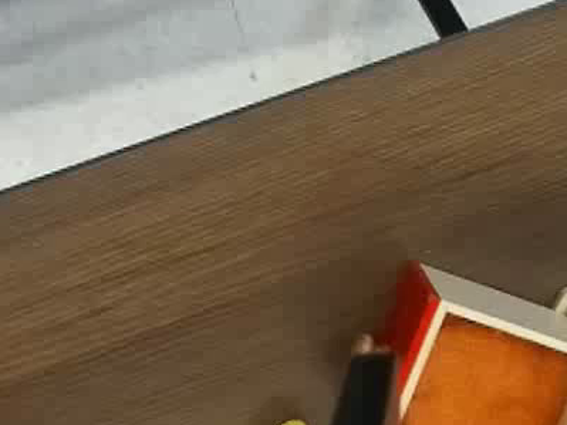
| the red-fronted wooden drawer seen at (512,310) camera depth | 633mm. |
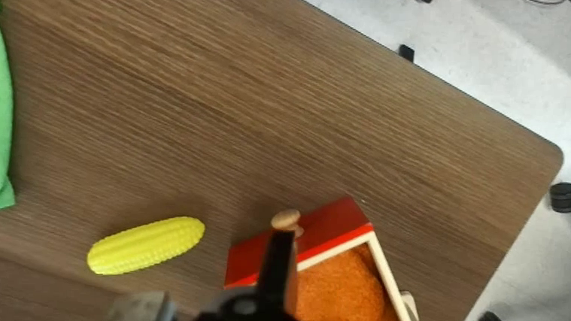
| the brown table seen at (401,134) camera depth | 466mm. |
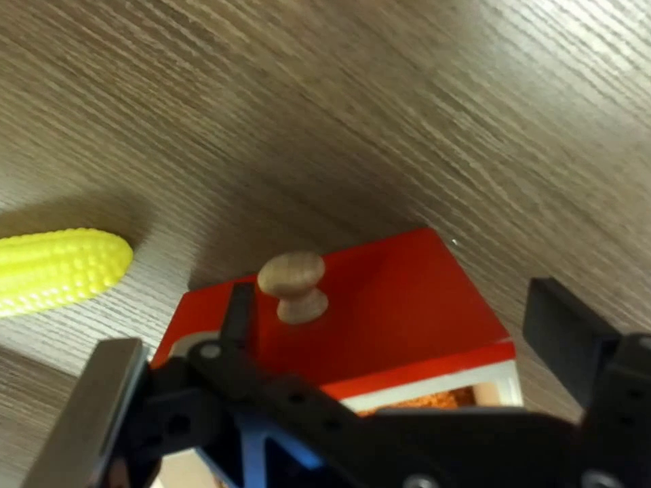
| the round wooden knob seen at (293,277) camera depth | 170mm. |
